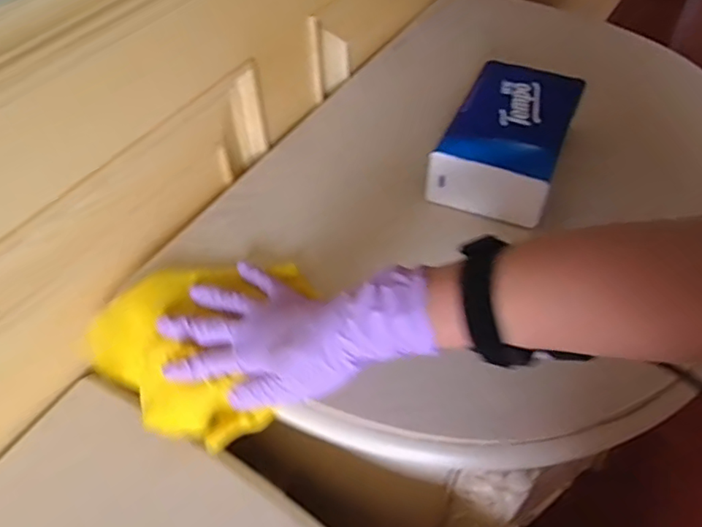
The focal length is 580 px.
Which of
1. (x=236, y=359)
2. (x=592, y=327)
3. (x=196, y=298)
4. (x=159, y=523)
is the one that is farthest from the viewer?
(x=159, y=523)

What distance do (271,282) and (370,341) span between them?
137 millimetres

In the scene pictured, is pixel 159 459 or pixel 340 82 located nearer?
pixel 159 459

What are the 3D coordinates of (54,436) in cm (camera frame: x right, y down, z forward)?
(-27.8, 16.1, 53.5)

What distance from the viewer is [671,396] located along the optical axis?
0.39 metres

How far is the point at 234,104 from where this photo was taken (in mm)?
556

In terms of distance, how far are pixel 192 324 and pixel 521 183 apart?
0.29 meters

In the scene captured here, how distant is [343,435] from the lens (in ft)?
1.37

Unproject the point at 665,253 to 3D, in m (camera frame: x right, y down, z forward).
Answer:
(0.158, -0.005, 0.301)

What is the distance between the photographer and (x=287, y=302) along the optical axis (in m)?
0.44

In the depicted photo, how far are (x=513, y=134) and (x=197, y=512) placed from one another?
18.87 inches

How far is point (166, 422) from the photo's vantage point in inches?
18.09

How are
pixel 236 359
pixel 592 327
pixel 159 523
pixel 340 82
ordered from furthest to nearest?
1. pixel 340 82
2. pixel 159 523
3. pixel 236 359
4. pixel 592 327

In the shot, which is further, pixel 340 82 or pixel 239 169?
pixel 340 82

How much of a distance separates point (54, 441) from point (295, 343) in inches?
11.97

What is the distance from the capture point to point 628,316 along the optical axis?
304 mm

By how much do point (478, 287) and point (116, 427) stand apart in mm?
422

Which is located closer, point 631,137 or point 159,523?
point 159,523

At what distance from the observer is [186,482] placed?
0.60m

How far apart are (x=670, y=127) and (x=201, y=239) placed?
567 millimetres

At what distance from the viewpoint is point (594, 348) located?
316 millimetres

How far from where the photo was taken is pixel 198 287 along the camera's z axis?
1.535 ft

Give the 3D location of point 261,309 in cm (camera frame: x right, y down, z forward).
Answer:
(-6.9, 3.5, 44.0)
